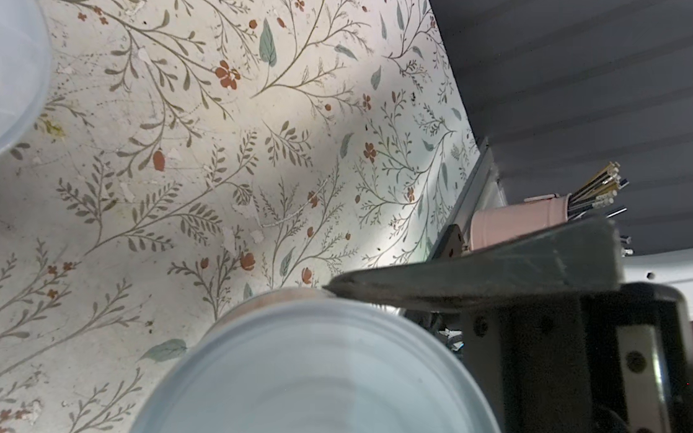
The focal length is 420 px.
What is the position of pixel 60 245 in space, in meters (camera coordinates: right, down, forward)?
(-0.133, 0.013, 0.184)

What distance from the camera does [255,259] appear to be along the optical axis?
27.5 cm

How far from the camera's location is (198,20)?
26.5cm

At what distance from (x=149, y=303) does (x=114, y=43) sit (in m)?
0.131

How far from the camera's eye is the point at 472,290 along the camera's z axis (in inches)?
4.44

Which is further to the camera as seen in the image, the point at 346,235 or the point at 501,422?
the point at 346,235

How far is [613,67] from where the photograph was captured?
563 millimetres

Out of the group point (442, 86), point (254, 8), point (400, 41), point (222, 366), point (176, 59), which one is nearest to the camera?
point (222, 366)

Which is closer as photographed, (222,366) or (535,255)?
(222,366)

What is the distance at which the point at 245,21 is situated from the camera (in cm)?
29.7

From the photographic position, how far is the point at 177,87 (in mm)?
246

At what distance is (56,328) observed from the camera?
177mm

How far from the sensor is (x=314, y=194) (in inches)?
13.05

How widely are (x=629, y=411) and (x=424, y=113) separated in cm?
41.3

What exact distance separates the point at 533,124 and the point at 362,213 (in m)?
0.386

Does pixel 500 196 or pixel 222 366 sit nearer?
pixel 222 366

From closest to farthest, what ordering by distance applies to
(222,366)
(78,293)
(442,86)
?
(222,366) → (78,293) → (442,86)

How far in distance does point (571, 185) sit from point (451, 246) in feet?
0.904

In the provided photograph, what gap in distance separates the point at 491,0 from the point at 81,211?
0.568 metres

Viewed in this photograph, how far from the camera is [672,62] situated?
535mm

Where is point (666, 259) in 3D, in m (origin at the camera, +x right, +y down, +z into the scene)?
(0.265, 0.035, 0.369)

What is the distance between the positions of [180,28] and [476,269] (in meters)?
0.229

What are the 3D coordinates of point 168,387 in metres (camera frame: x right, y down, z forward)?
(-0.031, 0.028, 0.070)
